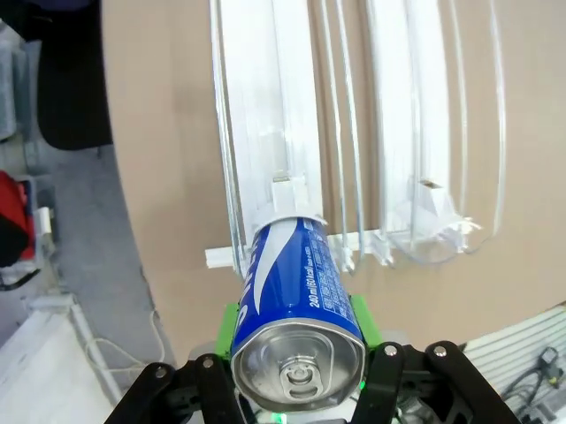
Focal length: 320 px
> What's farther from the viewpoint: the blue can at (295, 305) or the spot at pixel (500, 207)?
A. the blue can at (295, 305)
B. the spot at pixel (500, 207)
B. the spot at pixel (500, 207)
